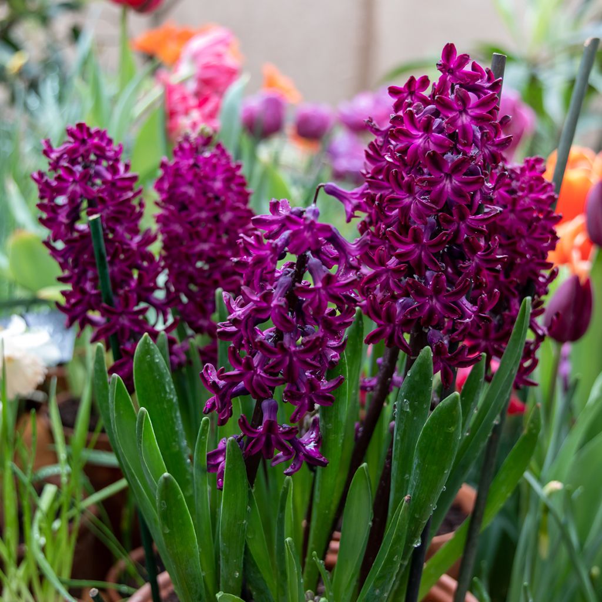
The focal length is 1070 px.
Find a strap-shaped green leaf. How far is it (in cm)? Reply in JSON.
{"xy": [485, 412], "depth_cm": 43.3}
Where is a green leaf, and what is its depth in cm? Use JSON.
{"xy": [334, 448], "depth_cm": 42.1}
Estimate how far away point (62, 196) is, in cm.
44.2
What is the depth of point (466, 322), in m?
0.385
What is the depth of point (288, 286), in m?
0.372
